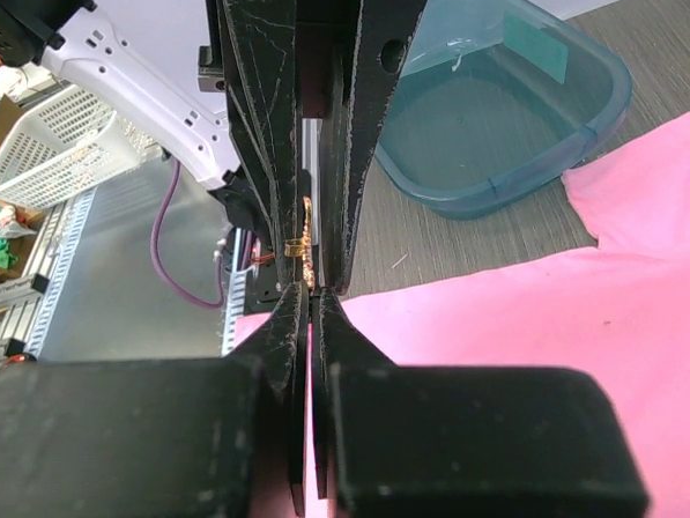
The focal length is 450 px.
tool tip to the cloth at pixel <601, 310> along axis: 0.128 meters
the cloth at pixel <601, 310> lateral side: right
